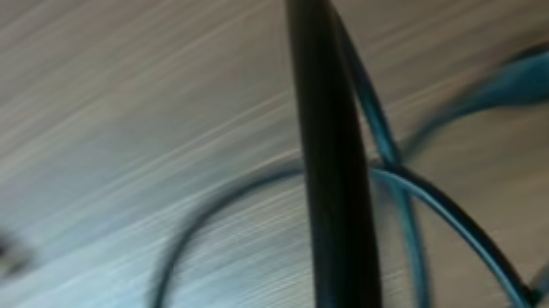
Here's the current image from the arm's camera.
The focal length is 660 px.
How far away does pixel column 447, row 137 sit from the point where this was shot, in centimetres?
26.8 cm.
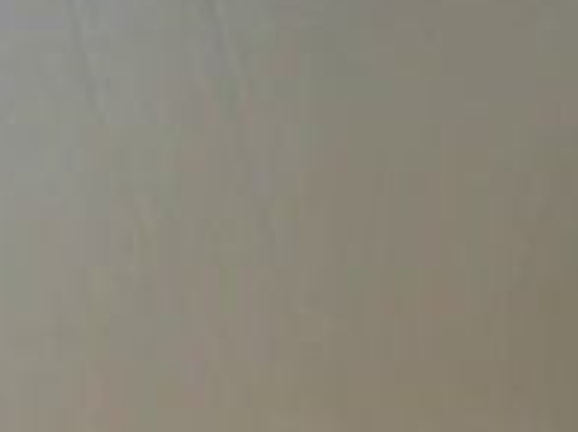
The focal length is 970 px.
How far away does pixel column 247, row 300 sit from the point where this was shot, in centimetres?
71.1 cm.
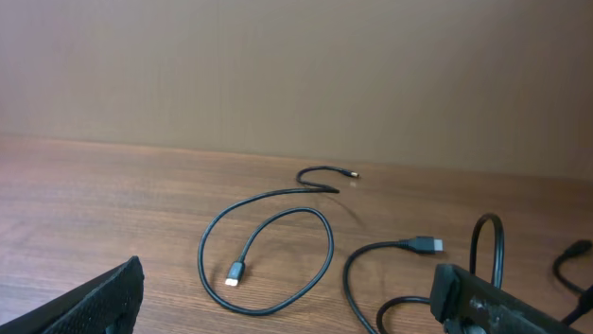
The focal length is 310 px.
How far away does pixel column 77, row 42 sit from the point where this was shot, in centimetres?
58.6 cm.
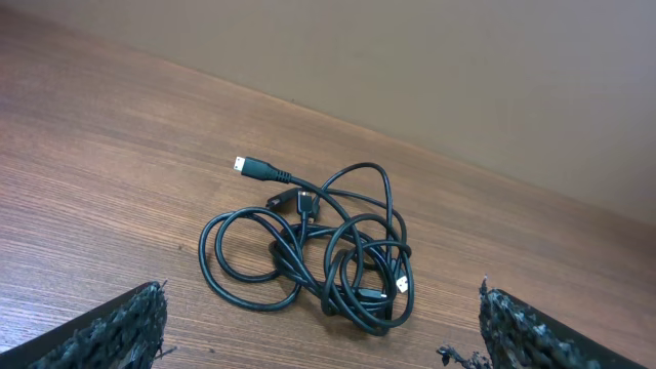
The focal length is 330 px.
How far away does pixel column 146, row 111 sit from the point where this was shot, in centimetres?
41.5 cm.
